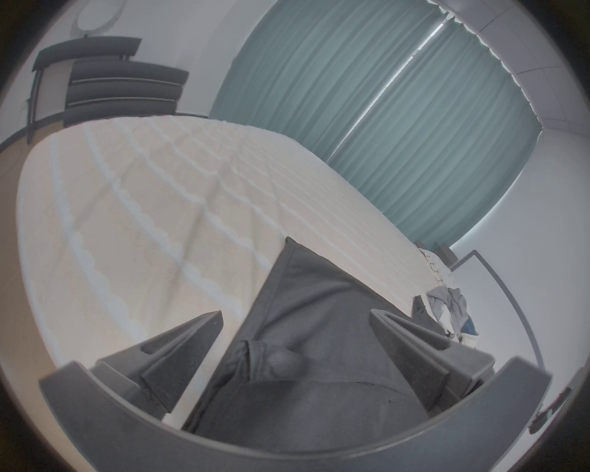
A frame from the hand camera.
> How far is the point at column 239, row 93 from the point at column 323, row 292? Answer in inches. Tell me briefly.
Straight line: 87.1 in.
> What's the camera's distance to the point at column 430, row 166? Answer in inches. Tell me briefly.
Around 45.5 in.
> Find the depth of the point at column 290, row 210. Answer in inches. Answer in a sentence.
The camera is 13.3 in from the point at column 290, row 210.
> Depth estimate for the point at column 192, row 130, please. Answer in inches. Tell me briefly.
About 12.9 in from the camera.
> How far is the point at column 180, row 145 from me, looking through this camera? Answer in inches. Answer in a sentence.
It's about 10.4 in away.
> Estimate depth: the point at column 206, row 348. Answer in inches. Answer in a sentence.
The point at column 206, row 348 sits about 2.8 in away.
